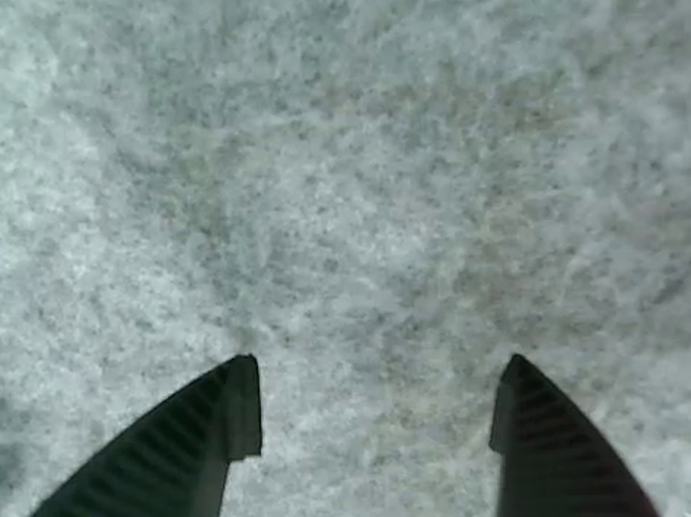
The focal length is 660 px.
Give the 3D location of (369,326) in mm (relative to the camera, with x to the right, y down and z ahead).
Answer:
(5, 14, 136)

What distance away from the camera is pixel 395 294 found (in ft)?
0.435

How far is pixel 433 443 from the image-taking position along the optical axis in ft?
0.509

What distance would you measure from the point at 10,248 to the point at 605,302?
0.117 metres

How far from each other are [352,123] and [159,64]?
0.110 ft

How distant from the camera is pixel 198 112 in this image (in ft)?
0.362

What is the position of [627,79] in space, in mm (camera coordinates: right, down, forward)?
(47, -30, 115)

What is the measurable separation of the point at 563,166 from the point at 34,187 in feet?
0.311

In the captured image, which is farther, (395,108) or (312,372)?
(312,372)

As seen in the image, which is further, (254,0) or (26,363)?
(26,363)

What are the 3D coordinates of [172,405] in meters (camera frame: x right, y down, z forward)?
(-0.029, 0.025, 0.108)

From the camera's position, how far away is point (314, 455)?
6.05 inches

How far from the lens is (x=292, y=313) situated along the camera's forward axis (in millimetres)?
133

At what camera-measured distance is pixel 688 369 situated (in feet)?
0.493

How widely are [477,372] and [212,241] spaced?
65 millimetres

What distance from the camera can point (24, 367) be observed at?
13.3 cm

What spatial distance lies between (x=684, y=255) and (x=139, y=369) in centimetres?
11.2

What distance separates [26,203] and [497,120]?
0.278 feet

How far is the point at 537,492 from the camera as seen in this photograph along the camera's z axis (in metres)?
0.091

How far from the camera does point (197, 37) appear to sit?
0.104 metres
